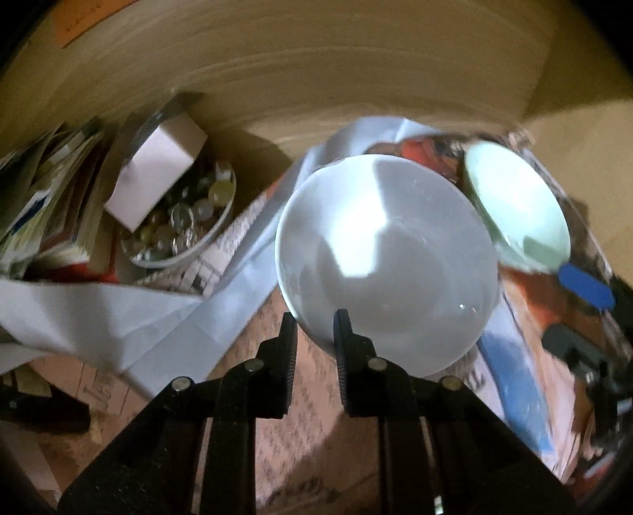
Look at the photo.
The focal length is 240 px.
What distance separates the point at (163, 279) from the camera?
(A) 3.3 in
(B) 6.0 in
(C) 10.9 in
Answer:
(B)
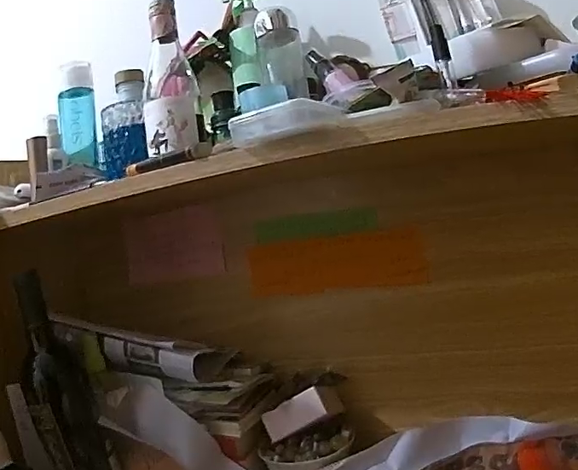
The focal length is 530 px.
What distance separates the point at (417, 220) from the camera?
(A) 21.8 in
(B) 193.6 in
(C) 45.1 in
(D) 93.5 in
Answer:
(A)
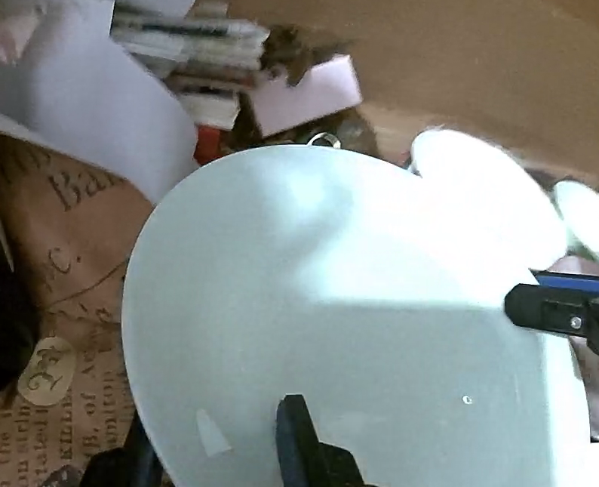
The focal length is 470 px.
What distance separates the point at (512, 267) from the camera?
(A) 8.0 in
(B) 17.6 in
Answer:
(A)
